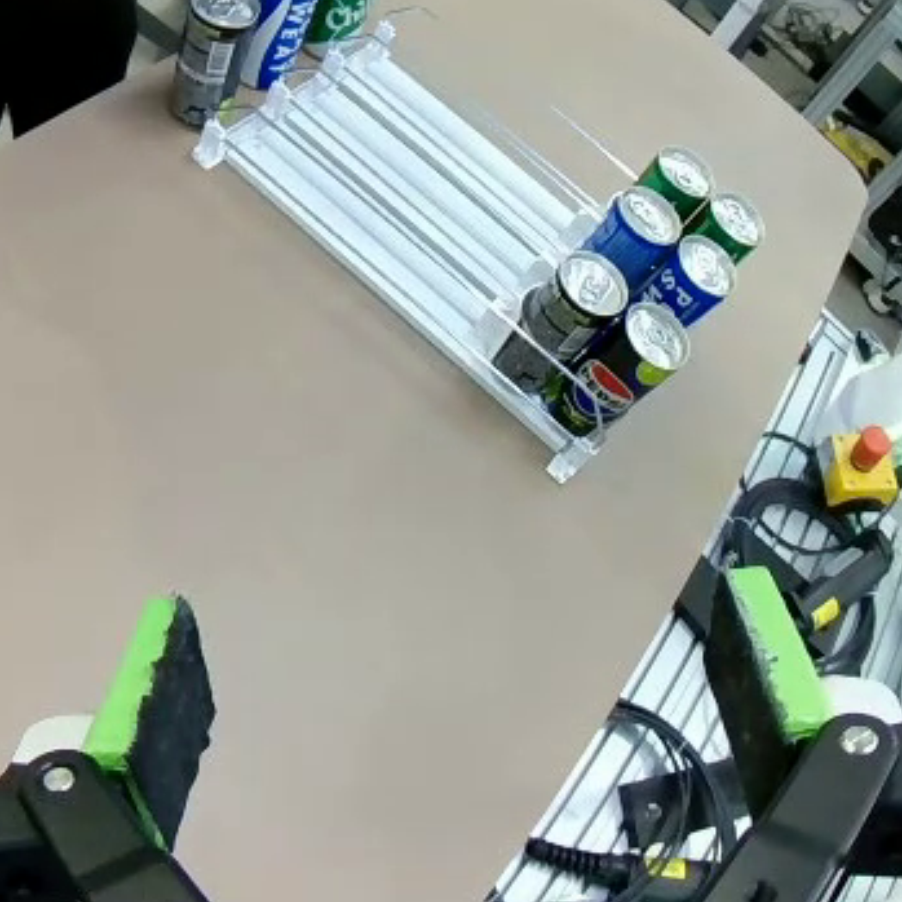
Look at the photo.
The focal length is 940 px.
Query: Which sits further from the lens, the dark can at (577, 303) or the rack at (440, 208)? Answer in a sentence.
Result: That's the rack.
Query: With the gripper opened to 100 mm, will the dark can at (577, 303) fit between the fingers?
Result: Yes
